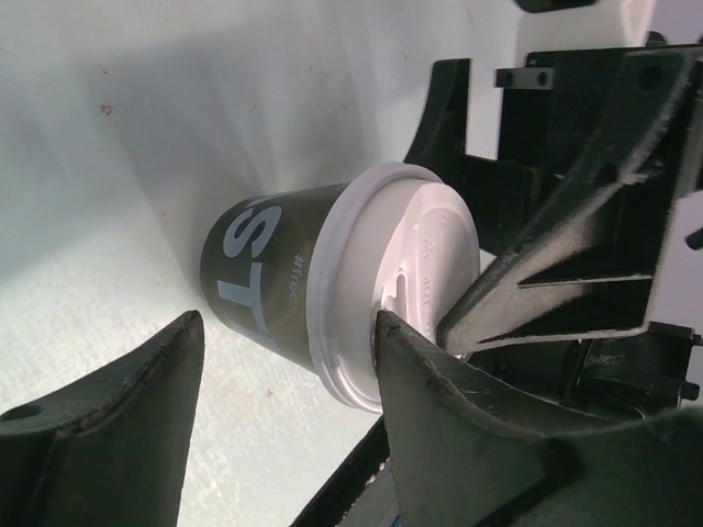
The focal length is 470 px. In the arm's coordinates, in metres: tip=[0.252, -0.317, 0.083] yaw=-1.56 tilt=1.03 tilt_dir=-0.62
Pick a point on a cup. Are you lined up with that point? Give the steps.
Cup: pixel (323, 255)
Where the gripper would land if lowered straight down: (287, 321)
Gap right in the picture ≈ 0.002 m
Gap up in the picture ≈ 0.022 m
Picture right, in the arm's axes = (cos(yaw), sin(yaw)) = (cos(-1.56), sin(-1.56)) = (0.011, -1.000)
Picture up, in the arm's axes = (-sin(yaw), cos(yaw)) = (1.000, 0.011)
Move = gap right * picture right + gap up * picture up = 0.002 * (0.011, -1.000) + 0.022 * (1.000, 0.011) = (0.022, -0.002) m
New position = tip + move = (0.252, -0.317) + (0.022, -0.002) = (0.274, -0.319) m
Distance to move = sqrt(0.022^2 + (-0.002)^2) = 0.022 m
Lined up (within 0.02 m)? 0.022 >= 0.02, so no
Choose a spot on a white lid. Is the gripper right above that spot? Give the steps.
White lid: pixel (394, 253)
Where the gripper would land if lowered straight down: (287, 321)
Gap right in the picture ≈ 0.019 m
Gap up in the picture ≈ 0.022 m
Picture right, in the arm's axes = (cos(yaw), sin(yaw)) = (cos(-1.56), sin(-1.56)) = (0.011, -1.000)
Picture up, in the arm's axes = (-sin(yaw), cos(yaw)) = (1.000, 0.011)
Move = gap right * picture right + gap up * picture up = 0.019 * (0.011, -1.000) + 0.022 * (1.000, 0.011) = (0.022, -0.019) m
New position = tip + move = (0.252, -0.317) + (0.022, -0.019) = (0.274, -0.336) m
Distance to move = sqrt(0.022^2 + (-0.019)^2) = 0.029 m
Lined up (within 0.02 m)? 0.029 >= 0.02, so no
